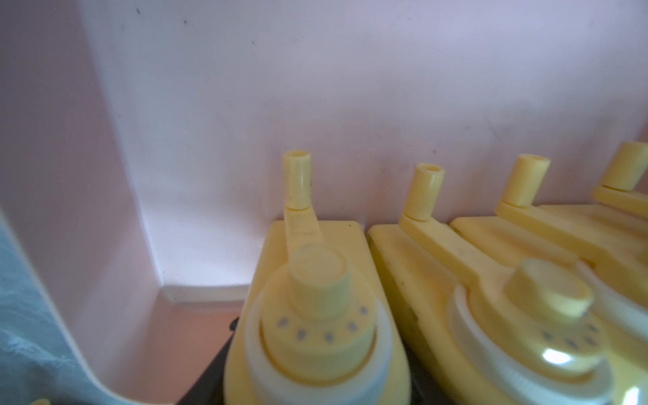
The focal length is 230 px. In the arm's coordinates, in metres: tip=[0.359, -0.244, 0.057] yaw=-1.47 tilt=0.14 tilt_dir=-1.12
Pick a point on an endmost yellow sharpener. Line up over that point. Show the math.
Endmost yellow sharpener: at (302, 332)
Spot straight below the gripper: (308, 263)
Offset right in the image ~ -0.008 m
Offset up in the image ~ 0.040 m (measured parallel to the ground, though from here the point appears below the landing spot)
Image right, in the arm's axes = (cos(yaw), sin(yaw)) = (cos(-1.47), sin(-1.47)) = (0.101, -0.995)
Image up, in the arm's axes = (-sin(yaw), cos(yaw)) = (0.995, 0.101)
Move = offset right * image right + offset up * image up = -0.008 * (0.101, -0.995) + 0.040 * (0.995, 0.101) = (0.039, 0.012) m
Goal = tip + move = (0.359, -0.244) + (0.039, 0.012) = (0.398, -0.232) m
Length of the move = sqrt(0.039**2 + 0.012**2) = 0.041 m
Lined up already (within 0.02 m)? 0.041 >= 0.02, so no
